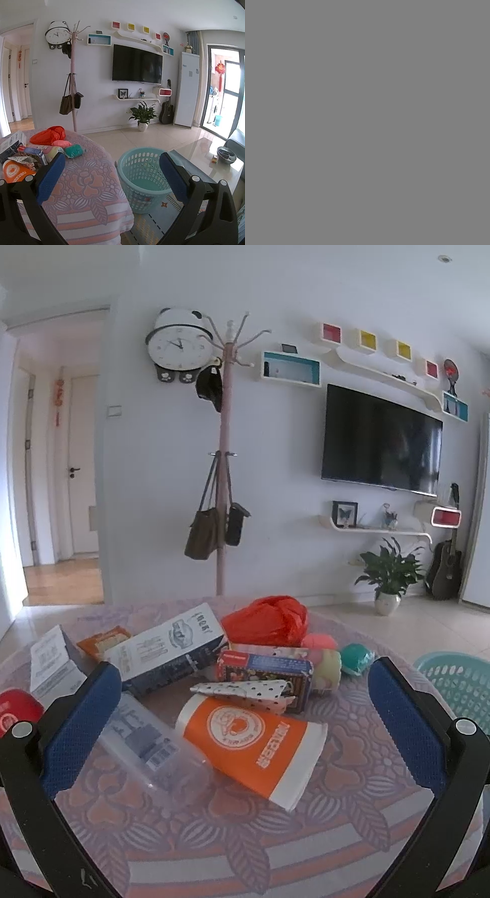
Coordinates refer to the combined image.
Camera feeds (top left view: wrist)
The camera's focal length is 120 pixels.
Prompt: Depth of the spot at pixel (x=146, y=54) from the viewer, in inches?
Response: 74.0

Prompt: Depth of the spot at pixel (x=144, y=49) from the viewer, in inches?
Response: 73.6

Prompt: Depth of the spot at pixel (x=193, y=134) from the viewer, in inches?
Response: 86.2

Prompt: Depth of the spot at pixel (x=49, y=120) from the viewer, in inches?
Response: 63.1

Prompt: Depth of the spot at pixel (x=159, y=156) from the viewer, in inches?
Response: 20.5

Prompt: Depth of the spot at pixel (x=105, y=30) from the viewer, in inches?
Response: 57.4

